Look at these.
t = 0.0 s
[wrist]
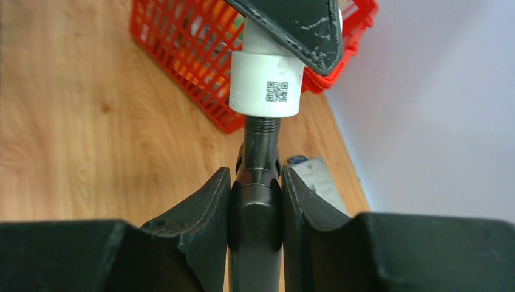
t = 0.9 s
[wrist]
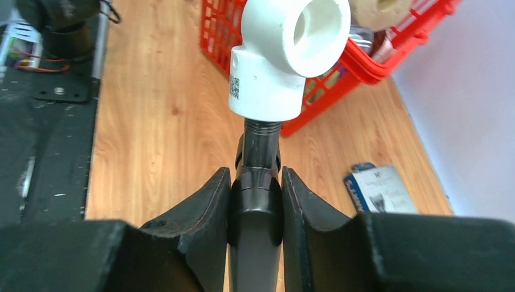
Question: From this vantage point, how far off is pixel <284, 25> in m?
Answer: 0.094 m

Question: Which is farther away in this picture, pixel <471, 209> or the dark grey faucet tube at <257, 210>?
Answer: pixel <471, 209>

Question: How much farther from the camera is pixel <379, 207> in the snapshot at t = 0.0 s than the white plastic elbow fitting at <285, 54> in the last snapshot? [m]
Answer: 0.587 m

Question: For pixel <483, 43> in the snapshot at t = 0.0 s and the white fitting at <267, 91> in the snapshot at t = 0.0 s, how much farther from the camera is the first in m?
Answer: 0.404 m

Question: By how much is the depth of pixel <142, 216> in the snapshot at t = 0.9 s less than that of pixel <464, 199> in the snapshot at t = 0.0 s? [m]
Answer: 0.198 m

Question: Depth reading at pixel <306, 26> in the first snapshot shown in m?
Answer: 0.106 m

